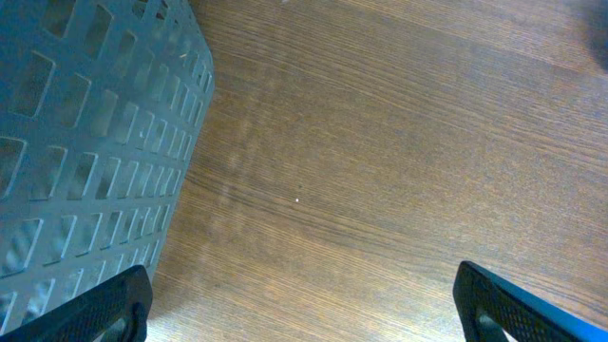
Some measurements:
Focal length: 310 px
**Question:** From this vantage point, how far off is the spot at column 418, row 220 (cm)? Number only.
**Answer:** 34.3

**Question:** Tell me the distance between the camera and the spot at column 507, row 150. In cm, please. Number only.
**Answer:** 34.6

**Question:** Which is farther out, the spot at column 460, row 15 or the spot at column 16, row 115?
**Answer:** spot at column 460, row 15

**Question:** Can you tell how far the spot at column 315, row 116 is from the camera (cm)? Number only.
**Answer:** 36.2

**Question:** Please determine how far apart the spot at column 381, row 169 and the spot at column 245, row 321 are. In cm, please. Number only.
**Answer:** 22.8

